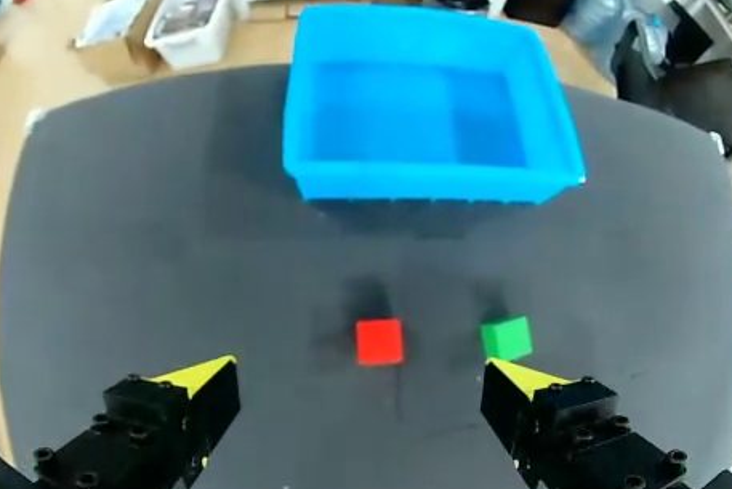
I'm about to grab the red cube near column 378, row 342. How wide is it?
3 cm
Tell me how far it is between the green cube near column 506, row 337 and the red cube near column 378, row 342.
10 cm
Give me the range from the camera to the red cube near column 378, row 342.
23 cm
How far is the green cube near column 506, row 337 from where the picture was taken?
23 cm
